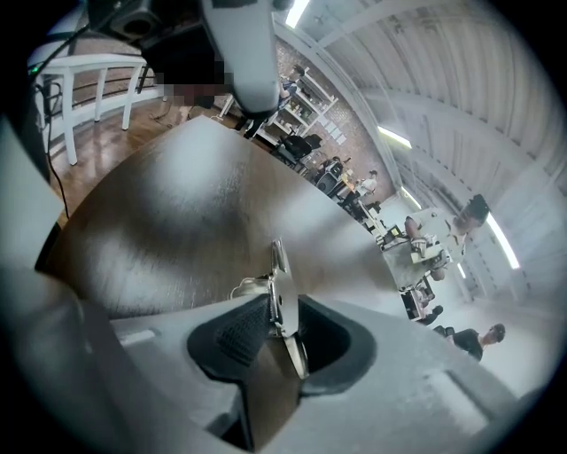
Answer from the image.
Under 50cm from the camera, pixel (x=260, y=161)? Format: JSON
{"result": true}
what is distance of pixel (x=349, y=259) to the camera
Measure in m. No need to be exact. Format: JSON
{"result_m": 0.34}
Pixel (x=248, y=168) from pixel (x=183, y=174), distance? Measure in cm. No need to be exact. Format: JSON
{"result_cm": 14}
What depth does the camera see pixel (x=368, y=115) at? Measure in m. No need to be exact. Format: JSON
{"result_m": 2.83}
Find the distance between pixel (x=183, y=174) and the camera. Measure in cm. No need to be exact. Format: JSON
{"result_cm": 14}
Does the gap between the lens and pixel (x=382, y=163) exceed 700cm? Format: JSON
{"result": false}
